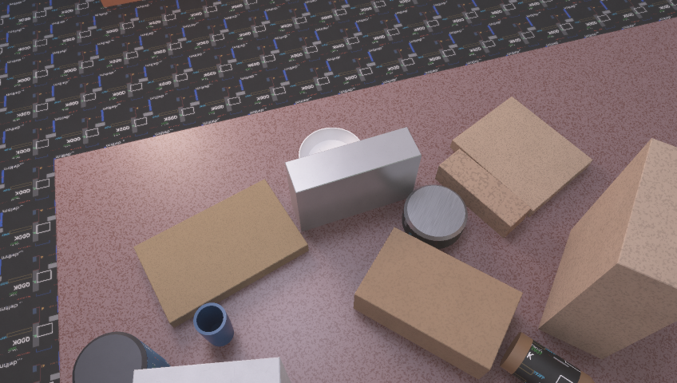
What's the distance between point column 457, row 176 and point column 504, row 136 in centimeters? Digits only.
11.7

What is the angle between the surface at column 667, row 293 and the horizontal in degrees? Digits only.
90

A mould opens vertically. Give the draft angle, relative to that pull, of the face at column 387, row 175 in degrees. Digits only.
0

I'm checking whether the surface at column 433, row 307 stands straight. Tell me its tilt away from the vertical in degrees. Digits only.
90

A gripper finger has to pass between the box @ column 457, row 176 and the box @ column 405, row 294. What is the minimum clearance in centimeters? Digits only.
8.6

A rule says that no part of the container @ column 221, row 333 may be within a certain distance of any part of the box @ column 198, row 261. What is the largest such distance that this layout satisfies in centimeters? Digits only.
2.0

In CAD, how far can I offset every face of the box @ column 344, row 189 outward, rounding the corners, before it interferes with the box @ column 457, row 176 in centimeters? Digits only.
4.4

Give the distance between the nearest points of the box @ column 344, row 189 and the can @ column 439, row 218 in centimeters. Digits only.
0.5

